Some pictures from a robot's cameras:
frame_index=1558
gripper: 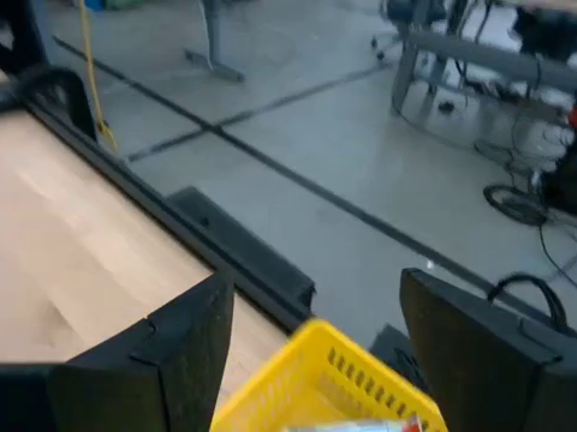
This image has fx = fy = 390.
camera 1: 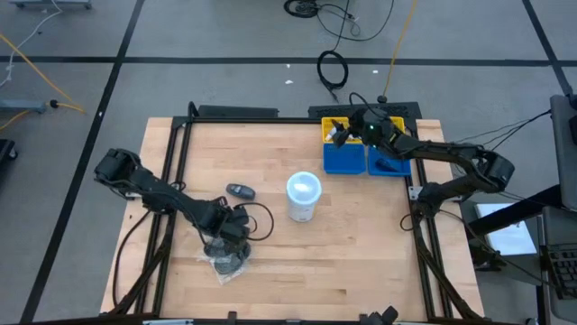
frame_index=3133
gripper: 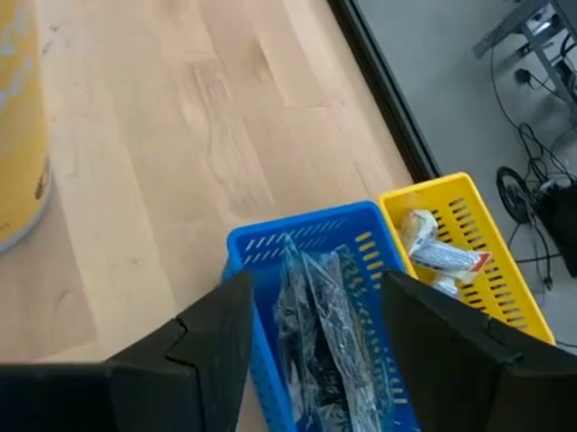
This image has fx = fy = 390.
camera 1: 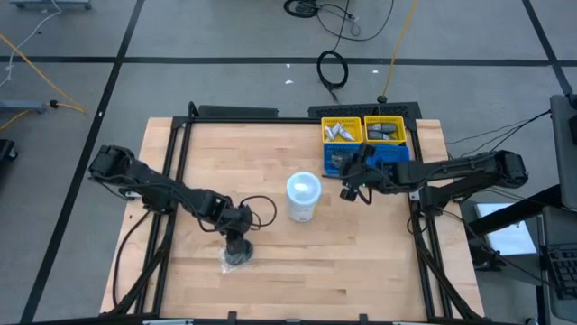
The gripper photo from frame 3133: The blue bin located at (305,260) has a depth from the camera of 0.22 m.
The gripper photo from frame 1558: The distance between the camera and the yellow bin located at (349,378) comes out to 0.24 m.
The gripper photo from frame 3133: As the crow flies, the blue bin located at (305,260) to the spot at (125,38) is 0.21 m.
